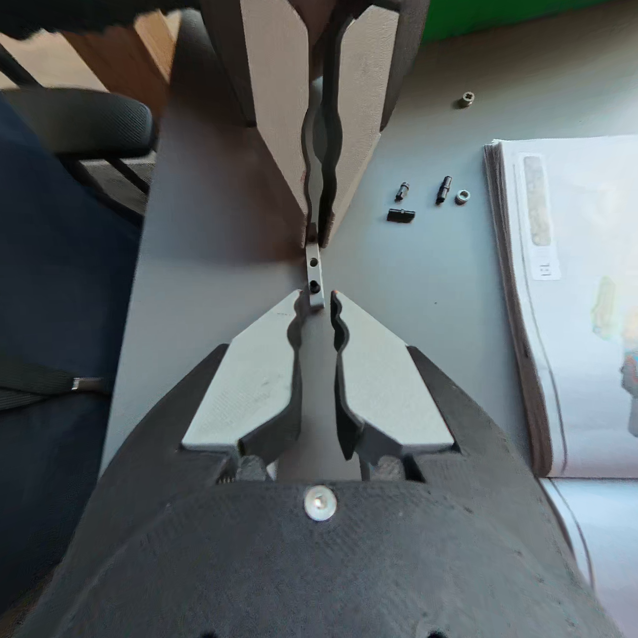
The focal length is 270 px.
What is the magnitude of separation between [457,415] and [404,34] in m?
0.152

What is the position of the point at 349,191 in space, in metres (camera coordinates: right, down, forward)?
(0.016, -0.068, 0.143)

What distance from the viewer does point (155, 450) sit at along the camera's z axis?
62 millimetres

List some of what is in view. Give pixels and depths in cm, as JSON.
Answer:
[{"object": "open instruction booklet", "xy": [569, 276], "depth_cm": 14.9}, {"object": "green box", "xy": [517, 17], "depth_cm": 18.5}, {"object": "beam", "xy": [315, 272], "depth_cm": 16.1}]

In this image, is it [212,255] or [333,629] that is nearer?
[333,629]

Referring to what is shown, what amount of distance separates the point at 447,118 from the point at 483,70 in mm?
45

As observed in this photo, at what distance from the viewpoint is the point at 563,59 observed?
18.2 centimetres

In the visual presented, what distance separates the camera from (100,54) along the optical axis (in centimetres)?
67.2

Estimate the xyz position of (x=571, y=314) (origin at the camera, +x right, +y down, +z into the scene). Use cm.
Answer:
(13.6, -0.2, 14.4)

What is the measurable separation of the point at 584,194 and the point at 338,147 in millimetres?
151

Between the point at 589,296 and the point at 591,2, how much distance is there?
21.2 cm

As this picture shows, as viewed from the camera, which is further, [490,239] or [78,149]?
[78,149]

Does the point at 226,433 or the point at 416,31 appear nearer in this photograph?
the point at 226,433

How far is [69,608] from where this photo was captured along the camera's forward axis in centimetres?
4.1

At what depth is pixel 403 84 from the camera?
0.617 feet

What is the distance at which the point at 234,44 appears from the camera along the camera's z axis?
9.9 centimetres

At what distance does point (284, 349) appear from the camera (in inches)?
3.66

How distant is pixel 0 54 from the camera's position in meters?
0.471
